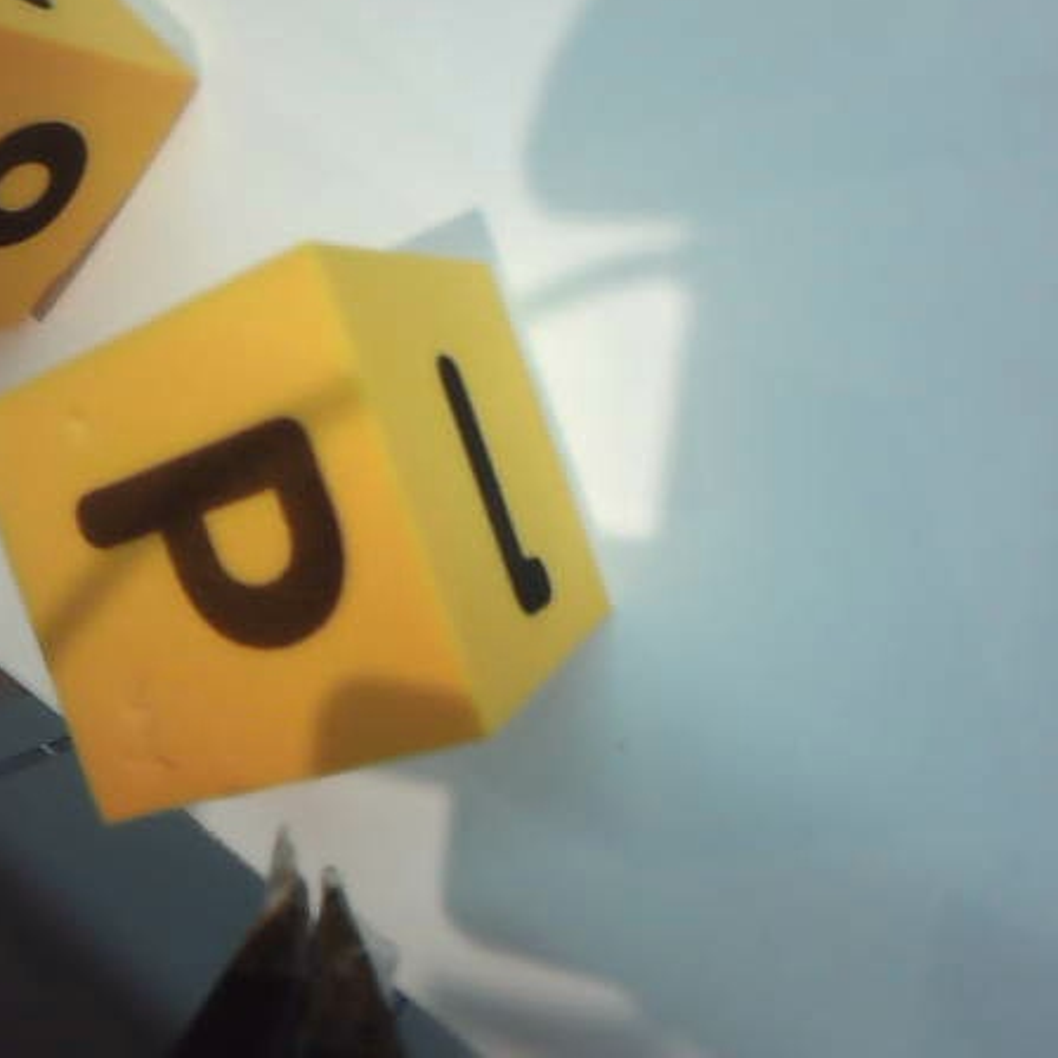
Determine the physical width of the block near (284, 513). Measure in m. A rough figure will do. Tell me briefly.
The true width of the block near (284, 513) is 0.07 m.
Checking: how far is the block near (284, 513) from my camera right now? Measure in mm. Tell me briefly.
The estimated depth of the block near (284, 513) from the camera is 107 mm.
